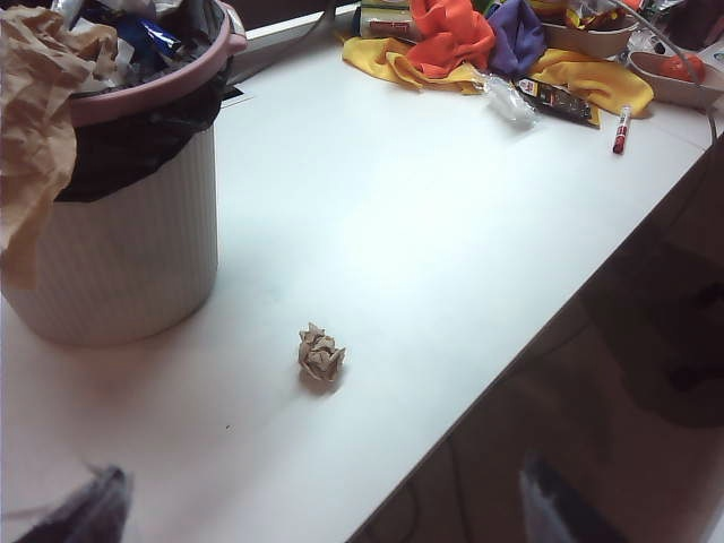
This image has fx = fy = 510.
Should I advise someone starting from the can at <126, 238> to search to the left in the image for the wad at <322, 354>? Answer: no
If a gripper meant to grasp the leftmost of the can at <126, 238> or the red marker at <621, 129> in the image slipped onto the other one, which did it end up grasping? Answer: the red marker
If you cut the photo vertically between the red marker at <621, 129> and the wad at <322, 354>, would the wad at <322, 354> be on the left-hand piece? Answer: yes
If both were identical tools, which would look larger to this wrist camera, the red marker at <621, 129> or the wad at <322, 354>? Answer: the wad
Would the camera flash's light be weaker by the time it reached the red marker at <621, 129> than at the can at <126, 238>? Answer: yes
